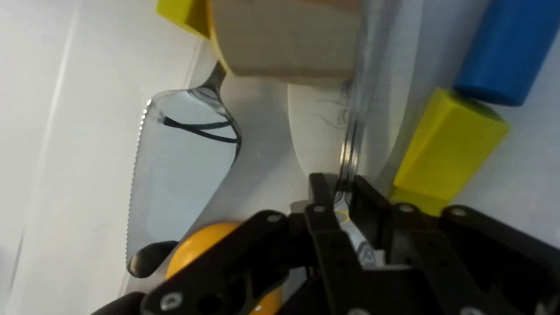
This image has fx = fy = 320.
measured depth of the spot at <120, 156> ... 0.185 m
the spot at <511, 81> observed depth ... 0.146 m
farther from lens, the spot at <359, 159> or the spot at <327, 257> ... The spot at <359, 159>
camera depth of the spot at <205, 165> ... 0.182 m
